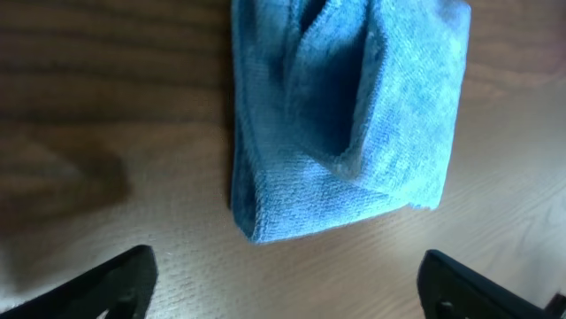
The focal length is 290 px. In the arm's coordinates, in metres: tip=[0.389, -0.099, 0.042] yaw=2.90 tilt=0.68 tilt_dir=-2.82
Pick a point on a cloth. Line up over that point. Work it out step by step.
Cloth: at (350, 66)
Where the gripper would land: (247, 237)
Gap right in the picture ≈ 0.041 m
Gap up in the picture ≈ 0.070 m
Picture right, in the arm's axes = (cos(yaw), sin(yaw)) = (cos(2.90), sin(2.90)) = (-0.971, 0.239)
Picture up, in the arm's axes = (-sin(yaw), cos(yaw)) = (-0.239, -0.971)
Move = gap right × picture right + gap up × picture up = 0.041 × (-0.971, 0.239) + 0.070 × (-0.239, -0.971) = (-0.057, -0.058) m
Target = tip + move = (0.389, -0.099) + (-0.057, -0.058) = (0.332, -0.157) m
Distance to move = √((-0.057)² + (-0.058)²) = 0.081 m
Lined up to begin with (within 0.02 m)? 0.081 ≥ 0.02, so no
